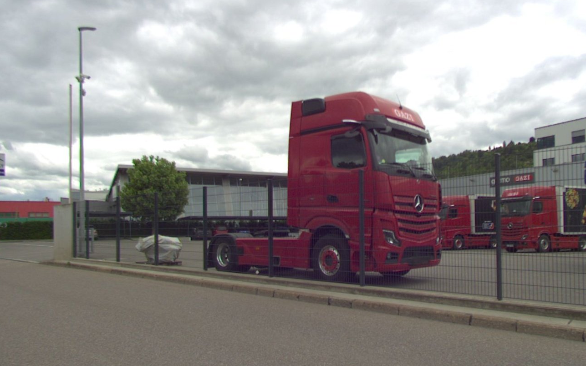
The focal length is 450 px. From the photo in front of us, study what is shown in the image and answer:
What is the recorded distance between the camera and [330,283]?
8.45 metres

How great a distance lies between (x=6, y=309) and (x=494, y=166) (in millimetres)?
8598

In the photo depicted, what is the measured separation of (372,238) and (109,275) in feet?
28.2

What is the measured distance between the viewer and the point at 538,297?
272 inches

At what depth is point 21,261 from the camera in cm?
2022

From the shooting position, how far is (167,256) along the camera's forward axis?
14417 millimetres

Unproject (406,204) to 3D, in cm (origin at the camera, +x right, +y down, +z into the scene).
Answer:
(222, 41, 872)

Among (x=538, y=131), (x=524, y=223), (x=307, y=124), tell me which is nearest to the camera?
(x=307, y=124)

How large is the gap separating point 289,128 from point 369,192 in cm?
268

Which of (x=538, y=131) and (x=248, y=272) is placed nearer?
(x=248, y=272)

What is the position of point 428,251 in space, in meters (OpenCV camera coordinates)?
(2.86, 1.40, 9.33)

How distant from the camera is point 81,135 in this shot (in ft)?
63.1

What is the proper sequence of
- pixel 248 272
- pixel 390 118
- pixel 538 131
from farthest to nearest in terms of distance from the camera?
1. pixel 538 131
2. pixel 248 272
3. pixel 390 118

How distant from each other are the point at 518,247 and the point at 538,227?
1576 mm

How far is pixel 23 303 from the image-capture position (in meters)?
9.11

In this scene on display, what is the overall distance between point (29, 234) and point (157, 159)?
1406 centimetres

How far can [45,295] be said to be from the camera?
10.1 meters

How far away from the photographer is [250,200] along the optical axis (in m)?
10.4

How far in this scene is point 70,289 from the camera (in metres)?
10.8

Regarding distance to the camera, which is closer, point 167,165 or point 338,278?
point 338,278

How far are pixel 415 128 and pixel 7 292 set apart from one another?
991 cm

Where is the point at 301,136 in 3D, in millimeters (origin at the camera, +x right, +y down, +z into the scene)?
(199, -966, 9938)

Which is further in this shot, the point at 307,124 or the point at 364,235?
the point at 307,124
